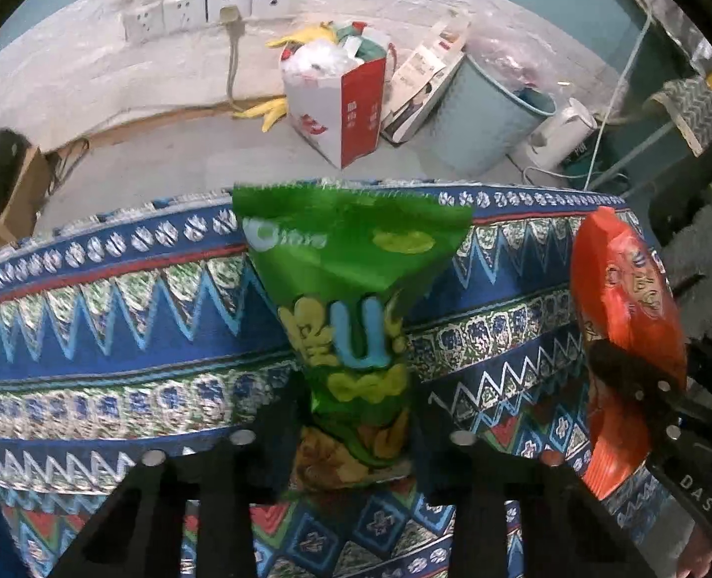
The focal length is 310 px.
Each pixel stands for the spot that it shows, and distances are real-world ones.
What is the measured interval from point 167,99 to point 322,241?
28.57 inches

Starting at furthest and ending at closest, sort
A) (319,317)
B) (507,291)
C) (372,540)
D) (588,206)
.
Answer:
(588,206)
(507,291)
(372,540)
(319,317)

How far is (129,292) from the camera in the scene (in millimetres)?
112

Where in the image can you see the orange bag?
(625, 314)

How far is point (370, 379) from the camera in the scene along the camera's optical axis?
0.095m

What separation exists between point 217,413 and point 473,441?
0.106 metres

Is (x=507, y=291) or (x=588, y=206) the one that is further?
(x=588, y=206)

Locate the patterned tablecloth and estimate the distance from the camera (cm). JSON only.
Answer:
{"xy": [103, 324], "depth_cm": 10.7}

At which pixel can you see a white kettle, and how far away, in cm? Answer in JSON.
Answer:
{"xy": [558, 130], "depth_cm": 65.3}

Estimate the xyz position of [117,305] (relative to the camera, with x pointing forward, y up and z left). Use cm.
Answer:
(11.0, -0.6, 11.1)

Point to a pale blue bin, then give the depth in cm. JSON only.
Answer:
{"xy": [492, 120], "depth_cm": 51.8}

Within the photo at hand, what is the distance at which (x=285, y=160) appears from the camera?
0.598 metres

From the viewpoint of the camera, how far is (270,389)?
128 millimetres

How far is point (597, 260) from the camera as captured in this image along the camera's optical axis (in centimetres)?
8.8

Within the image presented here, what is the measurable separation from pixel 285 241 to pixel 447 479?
79 mm

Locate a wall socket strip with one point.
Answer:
(208, 10)

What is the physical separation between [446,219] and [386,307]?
34 millimetres

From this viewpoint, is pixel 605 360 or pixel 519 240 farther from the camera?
pixel 519 240

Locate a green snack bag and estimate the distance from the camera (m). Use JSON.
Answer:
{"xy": [352, 284], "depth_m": 0.087}

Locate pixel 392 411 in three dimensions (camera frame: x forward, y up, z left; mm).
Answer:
(97, -41, -12)

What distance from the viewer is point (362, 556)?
116 mm

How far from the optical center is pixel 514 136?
551 millimetres

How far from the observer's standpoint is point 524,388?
16.6 cm
